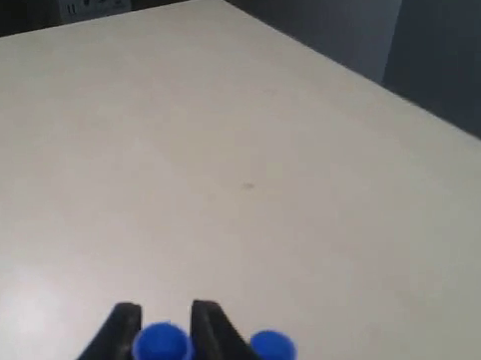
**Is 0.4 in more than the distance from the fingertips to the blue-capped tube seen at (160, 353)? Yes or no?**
no

